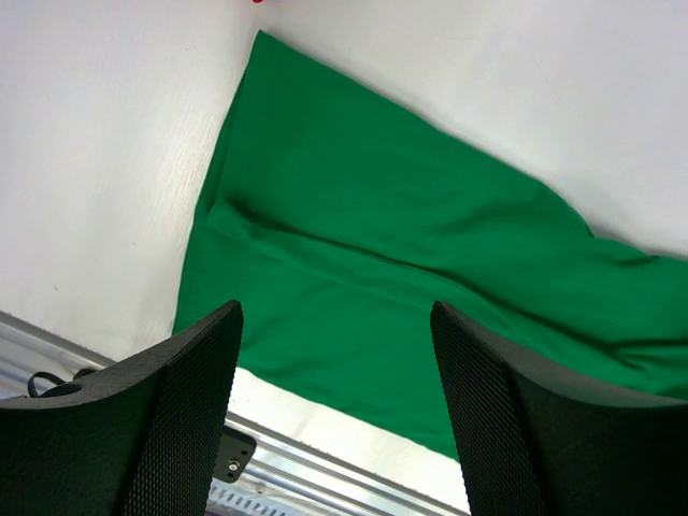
Teleop check — nudging the hand 9 centimetres forward, would it still be short of the green cloth @ x=347, y=215?
yes
how far sideways is the green cloth @ x=347, y=215 from the tool tip
Give it in centimetres.
right by 0.7 centimetres
